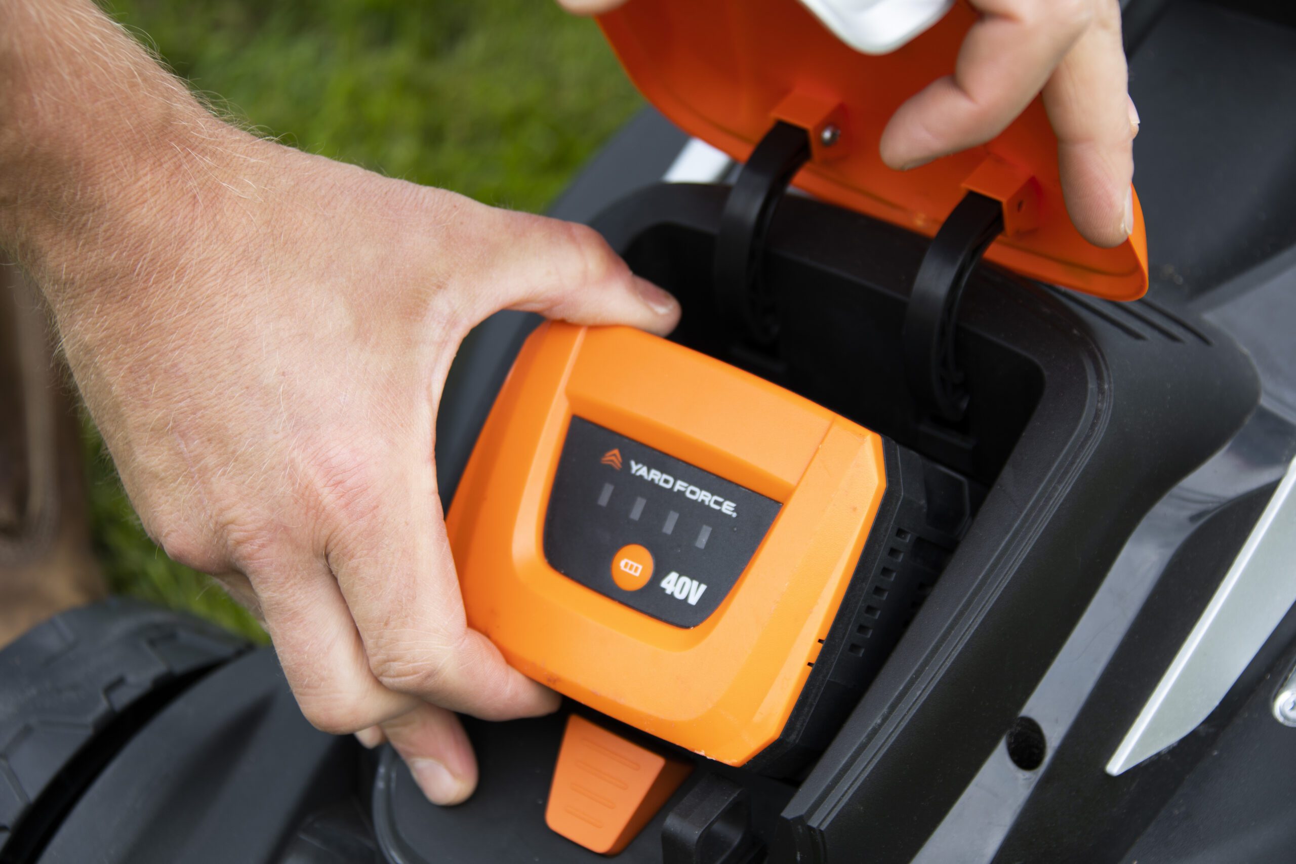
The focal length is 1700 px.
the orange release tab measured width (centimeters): 4.1
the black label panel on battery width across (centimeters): 5.8
